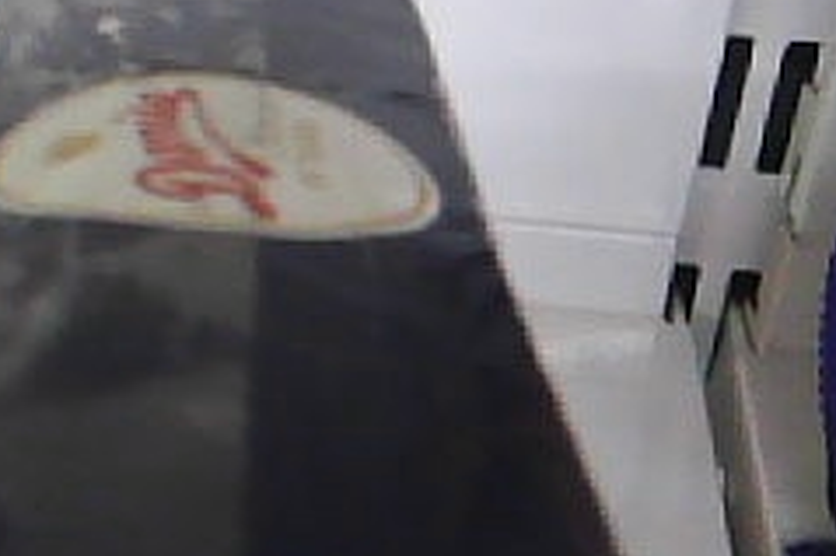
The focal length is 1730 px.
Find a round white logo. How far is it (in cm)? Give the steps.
Position in the image: (204, 152)
Opposite edges: (5, 134), (427, 171)
Apparent size = √((427 - 5)² + (171 - 134)²) = 424 px
Real size ≈ 3.0 cm
Depth = focal length · real size / apparent size = 1730 · 3.0 / 424 = 12.2 cm
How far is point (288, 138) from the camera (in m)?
0.12
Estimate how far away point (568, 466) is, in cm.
8.6
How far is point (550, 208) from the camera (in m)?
0.35
